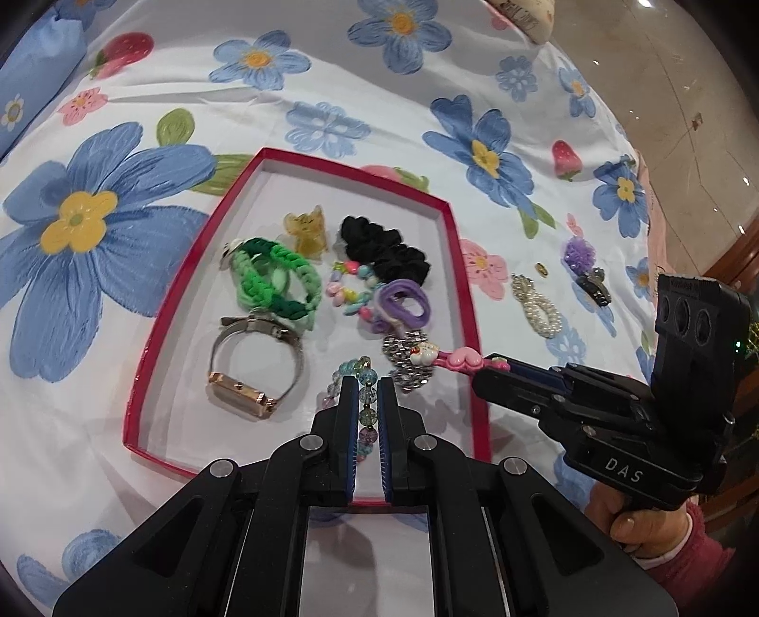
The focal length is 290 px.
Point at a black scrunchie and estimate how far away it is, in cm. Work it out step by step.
Position in the image: (375, 245)
Opposite edges: (342, 222), (424, 280)
Size in the image = sqrt((424 - 342)**2 + (280 - 222)**2) = 100 px
Physical size ~ 8.5 cm
Distance from the camera = focal length * physical size / size in the image = 290 * 8.5 / 100 = 24.6 cm
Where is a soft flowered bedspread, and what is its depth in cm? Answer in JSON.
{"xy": [441, 97], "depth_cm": 40.2}
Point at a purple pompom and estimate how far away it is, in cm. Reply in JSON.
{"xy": [578, 253], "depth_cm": 43.4}
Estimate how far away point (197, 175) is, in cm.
22.1
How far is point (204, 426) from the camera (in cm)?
13.9
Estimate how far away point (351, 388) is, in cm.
11.0
